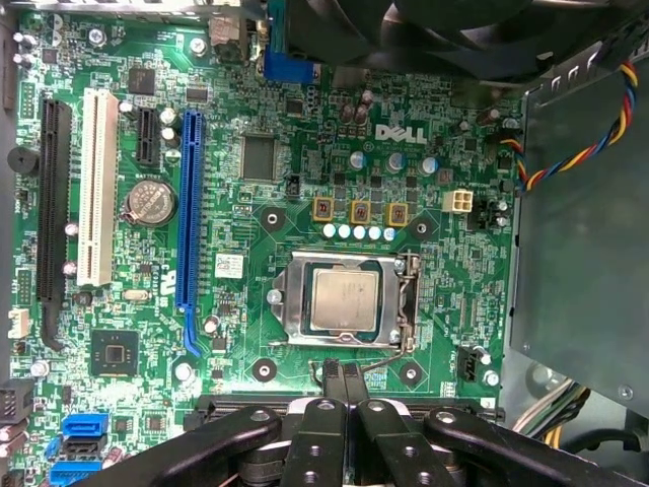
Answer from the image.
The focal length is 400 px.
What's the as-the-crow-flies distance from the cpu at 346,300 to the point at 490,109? approximately 12 centimetres
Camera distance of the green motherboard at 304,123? approximately 20 centimetres
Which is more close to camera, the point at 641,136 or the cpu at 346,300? the point at 641,136
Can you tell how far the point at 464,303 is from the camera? approximately 21 centimetres
